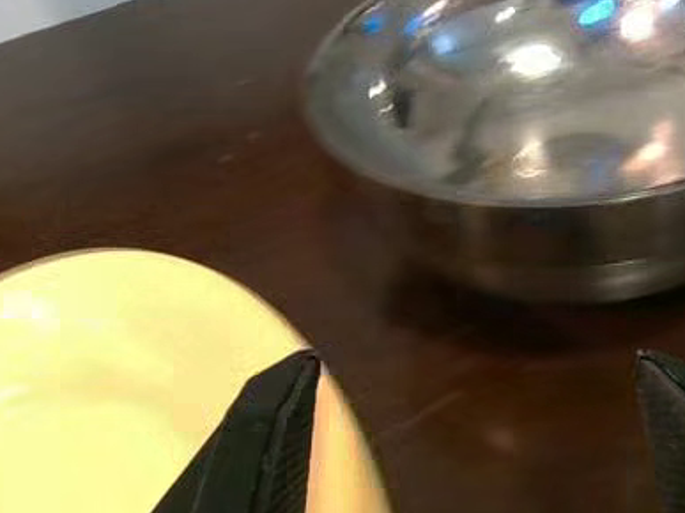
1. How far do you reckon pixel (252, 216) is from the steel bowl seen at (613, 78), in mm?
They're about 142 mm apart.
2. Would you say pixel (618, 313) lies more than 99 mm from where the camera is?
yes
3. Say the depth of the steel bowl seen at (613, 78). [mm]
Roughly 226 mm from the viewpoint.
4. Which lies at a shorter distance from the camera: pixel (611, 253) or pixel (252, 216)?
It's pixel (611, 253).
